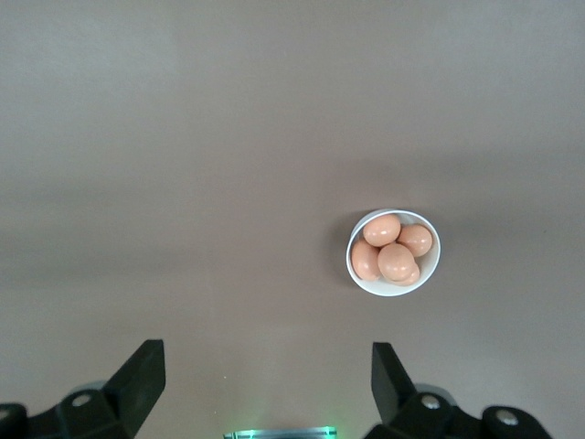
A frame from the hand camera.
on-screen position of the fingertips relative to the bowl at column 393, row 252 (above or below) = Below
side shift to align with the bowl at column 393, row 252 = Right 129 mm
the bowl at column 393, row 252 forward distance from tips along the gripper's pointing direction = 251 mm
